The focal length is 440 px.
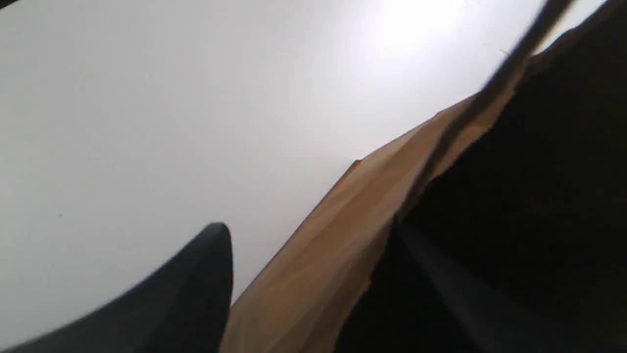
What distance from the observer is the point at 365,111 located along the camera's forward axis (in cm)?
44.1

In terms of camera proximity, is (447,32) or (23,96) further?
(447,32)

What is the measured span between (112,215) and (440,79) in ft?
1.139

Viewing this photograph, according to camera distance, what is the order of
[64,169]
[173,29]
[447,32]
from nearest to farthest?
1. [64,169]
2. [173,29]
3. [447,32]

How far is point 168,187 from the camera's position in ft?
1.208

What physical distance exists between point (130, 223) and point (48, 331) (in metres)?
0.091

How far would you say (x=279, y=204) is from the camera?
0.387 m

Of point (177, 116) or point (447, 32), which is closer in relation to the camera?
point (177, 116)

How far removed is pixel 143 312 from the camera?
0.239ft

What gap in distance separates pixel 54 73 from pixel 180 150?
12.4 centimetres

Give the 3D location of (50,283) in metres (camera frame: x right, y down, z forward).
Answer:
(-0.188, 0.096, 0.324)

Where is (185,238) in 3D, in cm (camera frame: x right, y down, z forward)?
(-9.9, 7.1, 35.8)

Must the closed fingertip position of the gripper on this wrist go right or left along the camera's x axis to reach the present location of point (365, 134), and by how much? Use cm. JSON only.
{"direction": "right", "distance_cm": 5.4}

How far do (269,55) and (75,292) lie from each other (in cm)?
26.2

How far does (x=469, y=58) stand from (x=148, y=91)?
1.126 ft

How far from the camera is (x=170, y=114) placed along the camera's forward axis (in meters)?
0.390

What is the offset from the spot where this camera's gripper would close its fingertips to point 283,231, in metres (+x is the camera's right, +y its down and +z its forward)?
(-0.023, 0.040, 0.258)

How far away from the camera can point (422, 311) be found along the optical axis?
95mm

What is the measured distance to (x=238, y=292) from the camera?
0.355 metres

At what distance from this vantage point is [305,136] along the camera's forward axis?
1.362ft

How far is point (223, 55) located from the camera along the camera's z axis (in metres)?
0.423

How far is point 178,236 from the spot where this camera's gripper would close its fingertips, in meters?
0.262

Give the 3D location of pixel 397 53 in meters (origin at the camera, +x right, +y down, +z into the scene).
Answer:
(0.096, -0.104, 0.475)

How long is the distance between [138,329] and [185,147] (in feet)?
1.076

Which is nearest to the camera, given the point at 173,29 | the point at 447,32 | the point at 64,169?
the point at 64,169

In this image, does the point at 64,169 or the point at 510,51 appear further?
the point at 510,51

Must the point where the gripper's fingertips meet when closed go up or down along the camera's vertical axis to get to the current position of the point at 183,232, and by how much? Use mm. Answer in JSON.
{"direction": "down", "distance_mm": 37}
